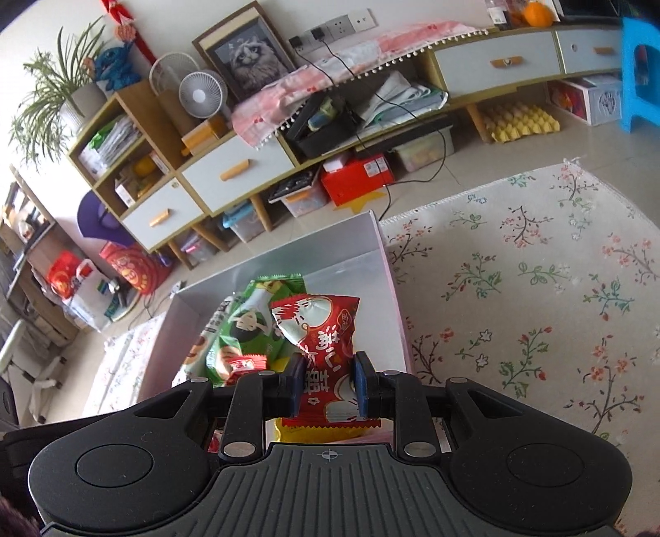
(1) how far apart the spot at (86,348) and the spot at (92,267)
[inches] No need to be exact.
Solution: About 23 in, straight-line.
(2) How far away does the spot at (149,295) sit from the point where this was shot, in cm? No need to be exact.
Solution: Its depth is about 135 cm.
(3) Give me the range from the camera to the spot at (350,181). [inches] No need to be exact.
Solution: Roughly 38 in.
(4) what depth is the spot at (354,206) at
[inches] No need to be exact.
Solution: Roughly 39 in from the viewpoint.
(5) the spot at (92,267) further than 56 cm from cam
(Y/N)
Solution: Y
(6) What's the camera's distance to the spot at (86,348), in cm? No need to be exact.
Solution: Around 149 cm.
